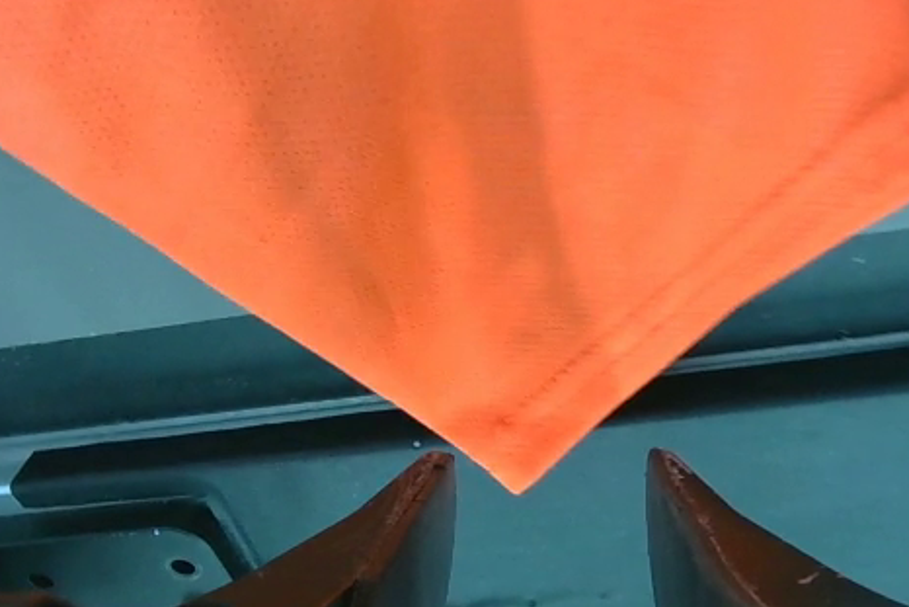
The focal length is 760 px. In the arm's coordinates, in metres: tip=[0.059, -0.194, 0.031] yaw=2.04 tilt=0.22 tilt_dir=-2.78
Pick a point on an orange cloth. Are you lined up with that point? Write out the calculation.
Orange cloth: at (490, 145)
Going straight down, the gripper lands at: (545, 391)
Offset right in the image: about -0.010 m
Offset up in the image: about 0.056 m
Image right, in the arm's axes = (cos(yaw), sin(yaw)) = (cos(2.04), sin(2.04)) = (-0.452, 0.892)
Image up, in the arm's axes = (-sin(yaw), cos(yaw)) = (-0.892, -0.452)
Move = offset right * image right + offset up * image up = -0.010 * (-0.452, 0.892) + 0.056 * (-0.892, -0.452) = (-0.045, -0.034) m
Goal = tip + move = (0.059, -0.194) + (-0.045, -0.034) = (0.014, -0.228) m
Length of the move = sqrt((-0.045)^2 + (-0.034)^2) = 0.056 m
Lined up (within 0.02 m)? 0.056 >= 0.02, so no
